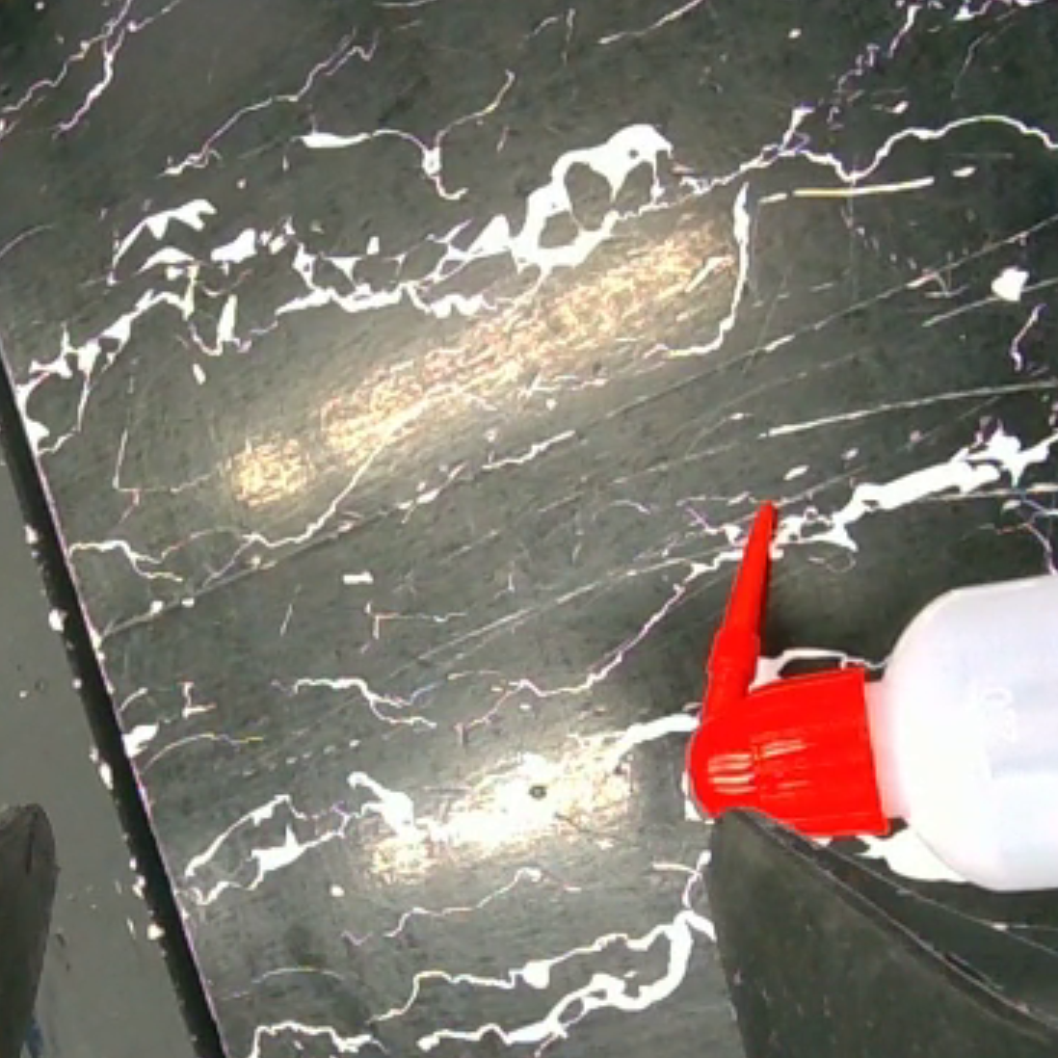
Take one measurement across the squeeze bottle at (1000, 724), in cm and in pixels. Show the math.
Real size: about 5.7 cm
Opposite edges: (990, 888), (1010, 583)
Size in pixels = sqrt((1010 - 990)^2 + (888 - 583)^2) = 306 px
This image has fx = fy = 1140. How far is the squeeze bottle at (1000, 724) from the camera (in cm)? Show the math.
Depth = focal length * real size / size in pixels = 1140 * 5.7 / 306 = 21.2 cm
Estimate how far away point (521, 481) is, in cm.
28.6
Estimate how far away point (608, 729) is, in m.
0.281
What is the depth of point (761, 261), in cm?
25.9
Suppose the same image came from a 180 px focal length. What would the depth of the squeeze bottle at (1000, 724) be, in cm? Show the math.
Depth = focal length * real size / size in pixels = 180 * 5.7 / 306 = 3.4 cm
